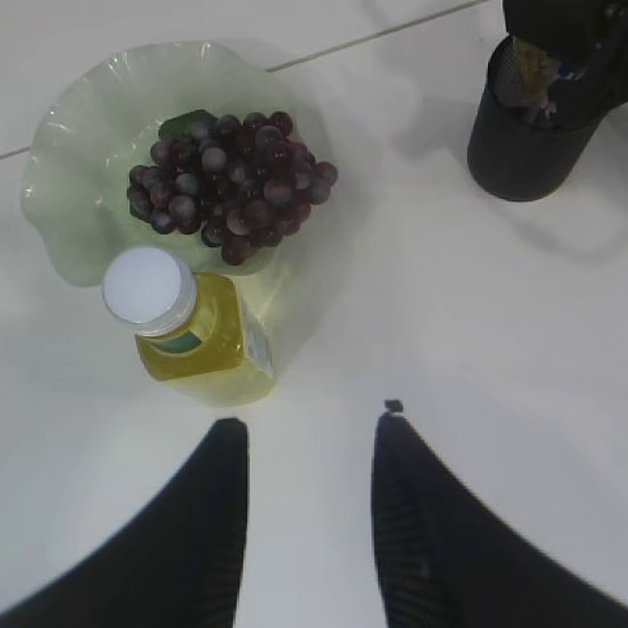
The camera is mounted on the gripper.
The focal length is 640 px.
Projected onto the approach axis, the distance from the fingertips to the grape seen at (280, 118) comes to thirty-seven centimetres.
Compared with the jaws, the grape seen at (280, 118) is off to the left.
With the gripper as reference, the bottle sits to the left.
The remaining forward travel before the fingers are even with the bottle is twenty-one centimetres.
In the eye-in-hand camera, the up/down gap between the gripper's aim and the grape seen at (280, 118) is three centimetres up.
